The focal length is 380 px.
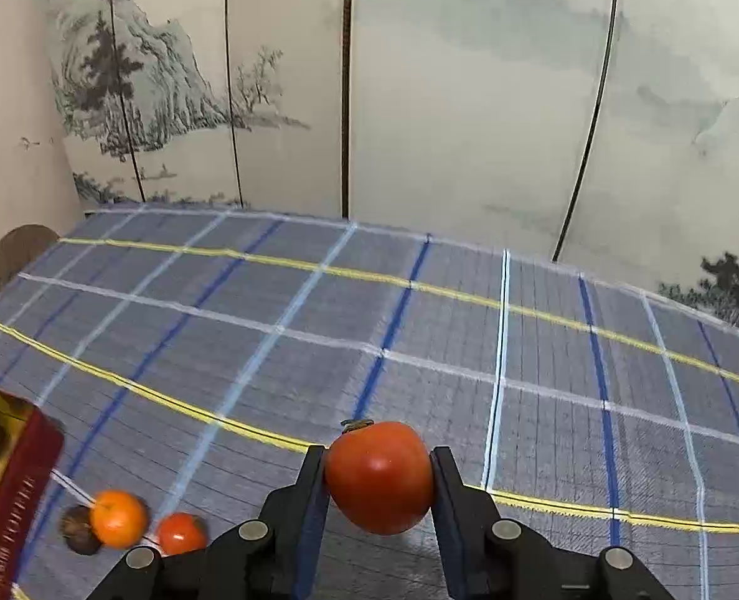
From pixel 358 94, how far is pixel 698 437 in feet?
2.65

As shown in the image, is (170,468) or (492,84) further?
(492,84)

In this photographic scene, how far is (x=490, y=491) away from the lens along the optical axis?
0.23m

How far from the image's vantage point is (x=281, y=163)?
0.99 m

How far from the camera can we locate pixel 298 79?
0.80m

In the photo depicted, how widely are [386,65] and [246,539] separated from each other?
2.637 ft

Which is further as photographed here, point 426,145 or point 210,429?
point 426,145

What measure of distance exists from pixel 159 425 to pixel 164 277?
22.7cm

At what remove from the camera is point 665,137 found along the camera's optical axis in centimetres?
52.1

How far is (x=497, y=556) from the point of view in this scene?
0.211 feet

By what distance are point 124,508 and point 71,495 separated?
3.32 inches

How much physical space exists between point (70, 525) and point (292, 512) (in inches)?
9.11

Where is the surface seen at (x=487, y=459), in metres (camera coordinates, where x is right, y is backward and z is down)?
(0.087, -0.252, 0.114)

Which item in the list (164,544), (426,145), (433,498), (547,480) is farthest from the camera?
(426,145)

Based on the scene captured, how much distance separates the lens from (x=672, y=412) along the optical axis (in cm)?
28.0

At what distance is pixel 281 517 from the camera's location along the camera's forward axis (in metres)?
0.08

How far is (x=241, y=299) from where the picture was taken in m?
0.39

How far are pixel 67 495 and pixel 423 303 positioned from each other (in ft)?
1.25

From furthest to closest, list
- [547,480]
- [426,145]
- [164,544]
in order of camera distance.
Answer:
[426,145] → [547,480] → [164,544]

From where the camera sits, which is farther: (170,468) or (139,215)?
(139,215)

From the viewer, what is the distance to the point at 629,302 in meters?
0.42

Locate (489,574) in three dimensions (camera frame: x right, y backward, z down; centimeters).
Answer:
(2.5, -6.0, 5.5)

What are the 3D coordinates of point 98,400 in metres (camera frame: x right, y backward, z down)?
(-0.252, -0.280, 0.082)
